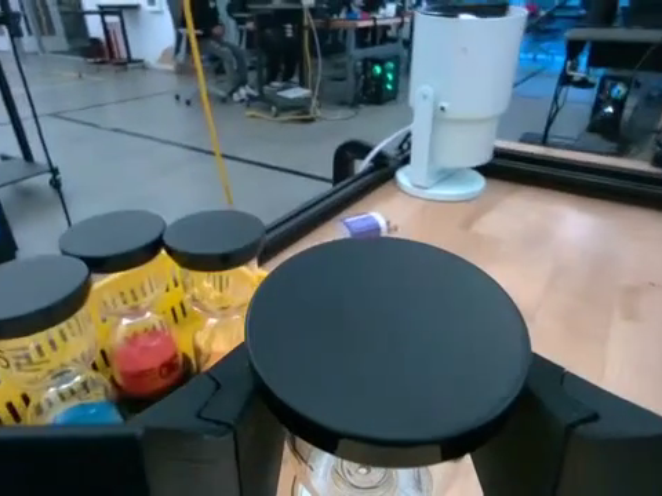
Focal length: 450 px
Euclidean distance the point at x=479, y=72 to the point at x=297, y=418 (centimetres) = 43.4
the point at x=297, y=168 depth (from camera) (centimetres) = 293.6
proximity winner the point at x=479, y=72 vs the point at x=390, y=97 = point at x=479, y=72
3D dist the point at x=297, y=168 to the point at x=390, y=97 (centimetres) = 191.1
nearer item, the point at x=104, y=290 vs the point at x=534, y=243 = point at x=104, y=290
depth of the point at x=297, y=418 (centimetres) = 6.5
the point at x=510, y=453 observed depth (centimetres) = 7.4
